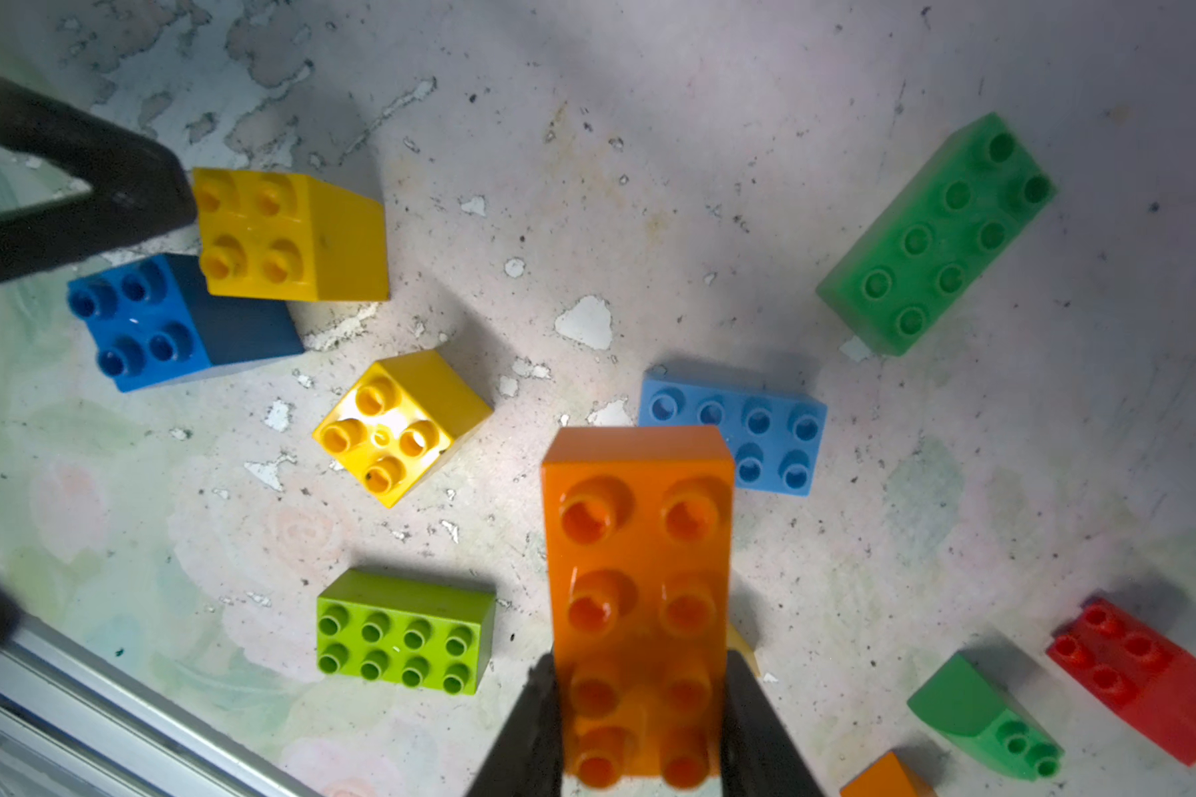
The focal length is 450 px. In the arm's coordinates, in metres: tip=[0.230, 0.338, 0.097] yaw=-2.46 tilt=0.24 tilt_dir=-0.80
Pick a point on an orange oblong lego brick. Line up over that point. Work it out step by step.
Orange oblong lego brick: pixel (639, 487)
Where the gripper would land: (633, 672)
Error right in the image ≈ 0.001 m
Error up in the image ≈ 0.044 m
Image right, in the arm's axes = (cos(yaw), sin(yaw)) = (cos(-2.46), sin(-2.46)) = (-0.777, -0.630)
Image up, in the arm's axes = (-sin(yaw), cos(yaw)) = (0.630, -0.777)
Move = error right · image right + error up · image up = 0.001 · (-0.777, -0.630) + 0.044 · (0.630, -0.777) = (0.027, -0.035) m
New position = tip + move = (0.230, 0.338) + (0.027, -0.035) = (0.257, 0.303) m
Distance to move = √(0.027² + (-0.035)²) = 0.044 m
Lined up before moving (within 0.02 m)? 0.044 ≥ 0.02, so no
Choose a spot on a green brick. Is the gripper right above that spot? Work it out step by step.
Green brick: pixel (403, 631)
Where the gripper would land: (633, 672)
Error right in the image ≈ -0.089 m
Error up in the image ≈ -0.045 m (as if seen from straight overhead; perspective puts the point's pixel above the landing spot)
Image right, in the arm's axes = (cos(yaw), sin(yaw)) = (cos(-2.46), sin(-2.46)) = (-0.777, -0.630)
Image up, in the arm's axes = (-sin(yaw), cos(yaw)) = (0.630, -0.777)
Move = error right · image right + error up · image up = -0.089 · (-0.777, -0.630) + (-0.045) · (0.630, -0.777) = (0.041, 0.091) m
New position = tip + move = (0.230, 0.338) + (0.041, 0.091) = (0.271, 0.429) m
Distance to move = √(0.041² + 0.091²) = 0.100 m
Lined up (within 0.02 m)? 0.100 ≥ 0.02, so no
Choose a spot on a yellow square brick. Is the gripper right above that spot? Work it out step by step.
Yellow square brick: pixel (291, 235)
Where the gripper would land: (633, 672)
Error right in the image ≈ -0.094 m
Error up in the image ≈ 0.087 m
Image right, in the arm's axes = (cos(yaw), sin(yaw)) = (cos(-2.46), sin(-2.46)) = (-0.777, -0.630)
Image up, in the arm's axes = (-sin(yaw), cos(yaw)) = (0.630, -0.777)
Move = error right · image right + error up · image up = -0.094 · (-0.777, -0.630) + 0.087 · (0.630, -0.777) = (0.128, -0.008) m
New position = tip + move = (0.230, 0.338) + (0.128, -0.008) = (0.358, 0.330) m
Distance to move = √(0.128² + (-0.008)²) = 0.128 m
Lined up (within 0.02 m)? 0.128 ≥ 0.02, so no
